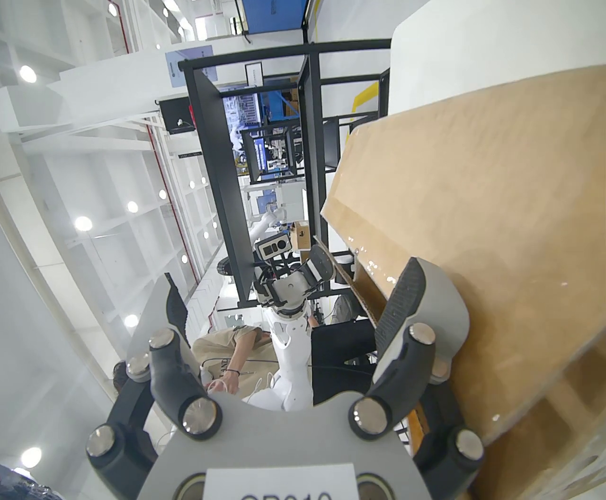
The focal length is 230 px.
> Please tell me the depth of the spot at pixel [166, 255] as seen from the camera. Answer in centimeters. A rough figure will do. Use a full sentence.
The spot at pixel [166, 255] sits 436 centimeters from the camera.
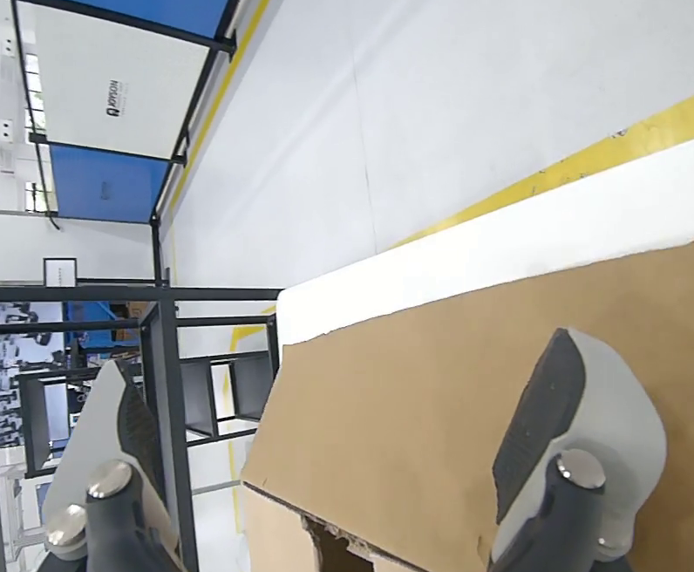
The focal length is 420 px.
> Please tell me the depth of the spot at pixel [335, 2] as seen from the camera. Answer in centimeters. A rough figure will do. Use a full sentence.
The spot at pixel [335, 2] sits 172 centimeters from the camera.
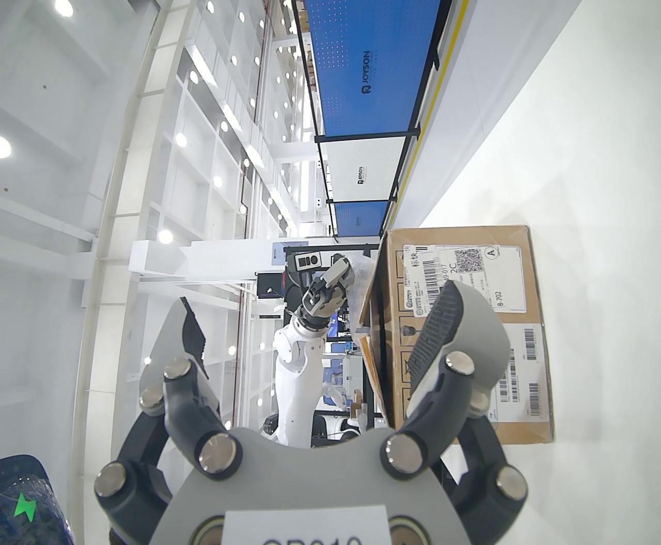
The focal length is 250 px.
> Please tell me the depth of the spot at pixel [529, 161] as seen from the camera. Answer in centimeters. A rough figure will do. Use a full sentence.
The spot at pixel [529, 161] sits 27 centimeters from the camera.
